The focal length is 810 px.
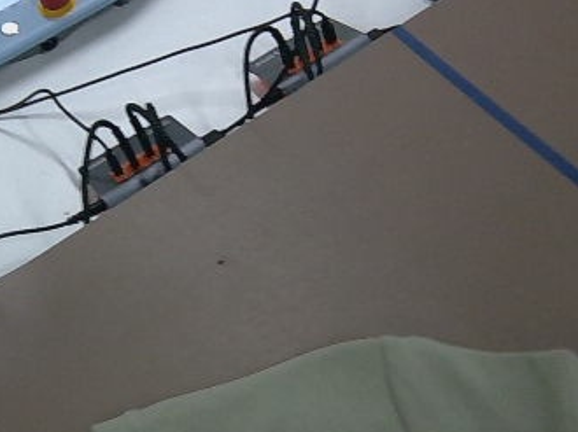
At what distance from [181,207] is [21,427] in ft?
0.555

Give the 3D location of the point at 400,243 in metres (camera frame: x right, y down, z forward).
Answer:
(0.068, 0.017, 0.507)

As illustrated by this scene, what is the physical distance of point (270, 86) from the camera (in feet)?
2.265

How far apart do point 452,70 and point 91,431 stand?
34.4 cm

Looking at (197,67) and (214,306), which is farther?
(197,67)

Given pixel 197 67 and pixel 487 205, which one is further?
pixel 197 67

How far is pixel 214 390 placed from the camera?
0.458 m

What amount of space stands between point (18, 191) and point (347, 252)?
12.32 inches

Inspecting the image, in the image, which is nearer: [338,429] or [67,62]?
[338,429]

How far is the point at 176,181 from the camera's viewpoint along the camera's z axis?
53.8cm

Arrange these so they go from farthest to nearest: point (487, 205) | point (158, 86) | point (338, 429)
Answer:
point (158, 86), point (487, 205), point (338, 429)

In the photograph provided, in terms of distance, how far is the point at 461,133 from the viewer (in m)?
0.551

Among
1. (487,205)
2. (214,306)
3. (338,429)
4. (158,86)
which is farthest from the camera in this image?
(158,86)

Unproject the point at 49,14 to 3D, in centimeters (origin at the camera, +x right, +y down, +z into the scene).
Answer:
(-22.0, -18.6, 73.2)

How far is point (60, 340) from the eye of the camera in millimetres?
478

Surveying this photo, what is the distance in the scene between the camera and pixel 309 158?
1.786 ft

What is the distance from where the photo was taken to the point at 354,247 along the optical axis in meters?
0.507

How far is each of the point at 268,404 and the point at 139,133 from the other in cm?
27.0

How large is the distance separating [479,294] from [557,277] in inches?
1.88

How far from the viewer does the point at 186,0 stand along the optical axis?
779 millimetres

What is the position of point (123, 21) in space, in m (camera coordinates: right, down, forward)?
(-0.159, -0.187, 0.768)

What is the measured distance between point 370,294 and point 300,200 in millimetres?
80

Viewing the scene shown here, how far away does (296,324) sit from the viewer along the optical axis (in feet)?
1.574
